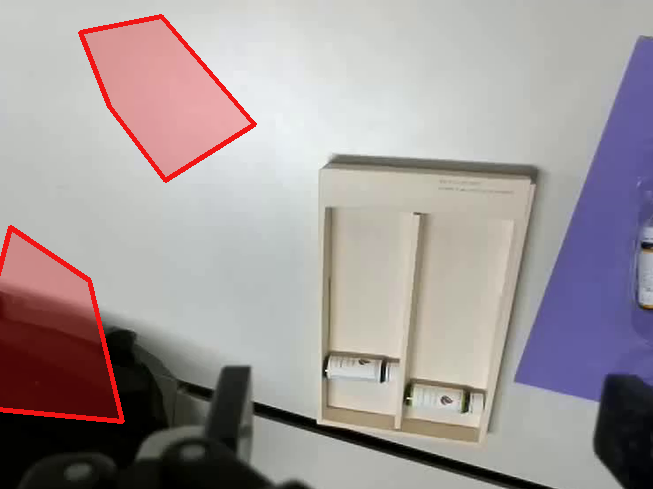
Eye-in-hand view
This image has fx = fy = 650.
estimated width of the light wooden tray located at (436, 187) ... 18.8 cm
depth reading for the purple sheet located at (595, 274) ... 59.4 cm
